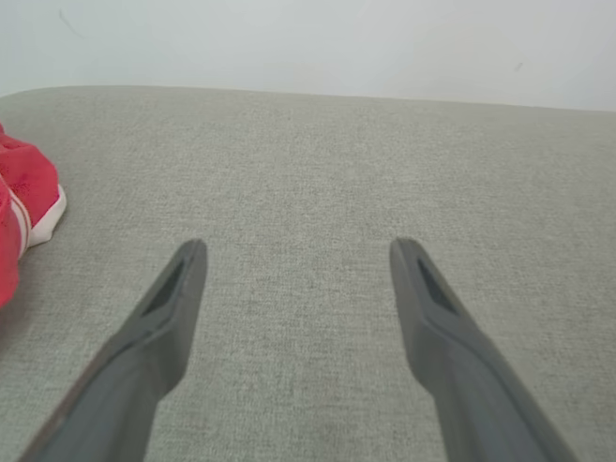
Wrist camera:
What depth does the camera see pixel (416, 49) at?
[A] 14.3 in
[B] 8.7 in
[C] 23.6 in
[C] 23.6 in
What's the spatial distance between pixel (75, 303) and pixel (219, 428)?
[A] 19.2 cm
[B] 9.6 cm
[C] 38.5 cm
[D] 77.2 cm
[B] 9.6 cm
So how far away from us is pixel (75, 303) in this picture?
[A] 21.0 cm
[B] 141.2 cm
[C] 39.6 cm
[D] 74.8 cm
[A] 21.0 cm
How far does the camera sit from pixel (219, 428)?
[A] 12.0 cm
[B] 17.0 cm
[B] 17.0 cm
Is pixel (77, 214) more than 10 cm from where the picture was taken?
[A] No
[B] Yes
[B] Yes
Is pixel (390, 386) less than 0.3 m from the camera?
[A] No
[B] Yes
[B] Yes
